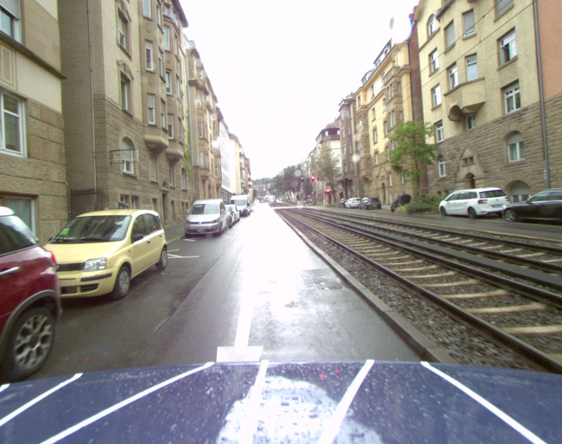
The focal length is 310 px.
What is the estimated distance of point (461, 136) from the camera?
1013 inches

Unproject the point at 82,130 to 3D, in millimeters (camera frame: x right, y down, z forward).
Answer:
(-8742, -3982, 12946)

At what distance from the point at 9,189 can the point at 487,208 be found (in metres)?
20.2

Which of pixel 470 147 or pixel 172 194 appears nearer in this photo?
pixel 172 194

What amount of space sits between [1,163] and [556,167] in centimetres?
2468

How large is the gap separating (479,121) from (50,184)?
26879 mm

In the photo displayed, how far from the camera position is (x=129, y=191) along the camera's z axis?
1525cm

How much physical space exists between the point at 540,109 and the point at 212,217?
1971 centimetres

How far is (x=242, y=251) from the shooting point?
10.8 meters

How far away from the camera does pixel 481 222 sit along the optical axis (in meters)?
17.0

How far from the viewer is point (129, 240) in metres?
5.72

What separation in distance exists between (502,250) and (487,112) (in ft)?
58.2

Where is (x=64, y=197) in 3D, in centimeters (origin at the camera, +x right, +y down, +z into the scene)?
(-739, -84, 1012)

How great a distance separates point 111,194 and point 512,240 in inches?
595

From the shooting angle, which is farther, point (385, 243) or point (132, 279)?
point (385, 243)

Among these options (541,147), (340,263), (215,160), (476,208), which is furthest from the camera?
(215,160)

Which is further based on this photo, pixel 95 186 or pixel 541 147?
pixel 541 147

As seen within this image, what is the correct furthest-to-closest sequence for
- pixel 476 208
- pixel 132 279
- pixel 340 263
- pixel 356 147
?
1. pixel 356 147
2. pixel 476 208
3. pixel 340 263
4. pixel 132 279

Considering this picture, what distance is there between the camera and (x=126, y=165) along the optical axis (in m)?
13.3

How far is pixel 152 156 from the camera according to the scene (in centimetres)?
1923

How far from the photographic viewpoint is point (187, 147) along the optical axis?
2708 cm

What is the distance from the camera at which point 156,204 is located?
1937 cm

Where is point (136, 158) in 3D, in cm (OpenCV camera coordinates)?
(-785, -345, 1619)
